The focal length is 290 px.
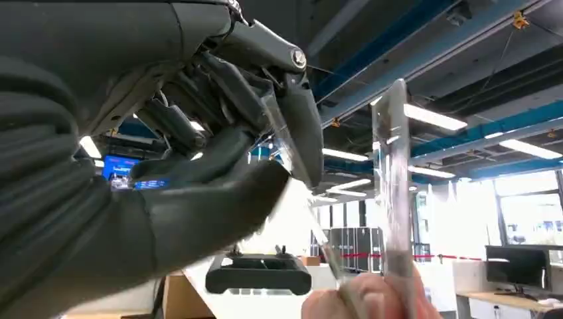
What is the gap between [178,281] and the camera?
0.745 m

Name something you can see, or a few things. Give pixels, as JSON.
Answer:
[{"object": "card", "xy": [282, 143]}]

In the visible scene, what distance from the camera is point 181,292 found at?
742 millimetres
